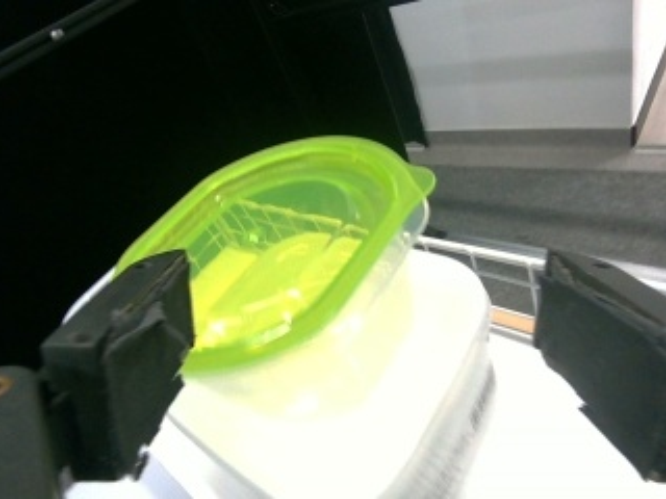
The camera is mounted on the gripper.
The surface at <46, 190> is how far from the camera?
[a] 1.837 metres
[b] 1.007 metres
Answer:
[b] 1.007 metres
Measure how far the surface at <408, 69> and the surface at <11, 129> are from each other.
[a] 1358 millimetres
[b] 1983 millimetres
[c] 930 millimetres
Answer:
[a] 1358 millimetres
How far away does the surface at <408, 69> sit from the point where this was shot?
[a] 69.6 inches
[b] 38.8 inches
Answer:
[a] 69.6 inches
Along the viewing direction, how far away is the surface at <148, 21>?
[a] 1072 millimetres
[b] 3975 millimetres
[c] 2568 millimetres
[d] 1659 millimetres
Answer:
[a] 1072 millimetres
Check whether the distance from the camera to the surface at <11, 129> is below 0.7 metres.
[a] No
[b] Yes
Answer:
[a] No
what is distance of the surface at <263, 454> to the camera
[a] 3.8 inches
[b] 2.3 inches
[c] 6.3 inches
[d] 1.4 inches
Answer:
[c] 6.3 inches
